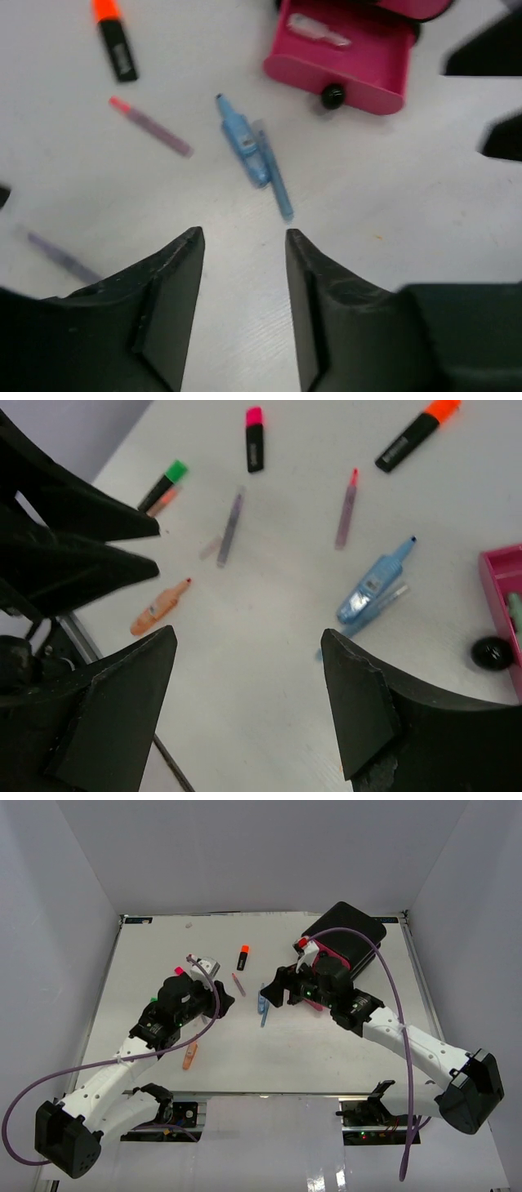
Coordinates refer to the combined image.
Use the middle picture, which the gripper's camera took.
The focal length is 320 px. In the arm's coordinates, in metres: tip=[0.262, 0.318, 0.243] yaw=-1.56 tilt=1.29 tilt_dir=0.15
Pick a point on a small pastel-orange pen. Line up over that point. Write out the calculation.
Small pastel-orange pen: at (159, 608)
Going straight down, the gripper lands at: (342, 685)
Gap right in the picture ≈ -0.247 m
Gap up in the picture ≈ 0.114 m
Picture right, in the arm's axes = (cos(yaw), sin(yaw)) = (cos(-1.56), sin(-1.56)) = (0.011, -1.000)
Picture up, in the arm's axes = (-sin(yaw), cos(yaw)) = (1.000, 0.011)
Move = gap right × picture right + gap up × picture up = -0.247 × (0.011, -1.000) + 0.114 × (1.000, 0.011) = (0.111, 0.248) m
New position = tip + move = (0.262, 0.318) + (0.111, 0.248) = (0.373, 0.566) m
Distance to move = √(0.111² + 0.248²) = 0.272 m
Lined up before the move (within 0.02 m)? 0.272 ≥ 0.02, so no
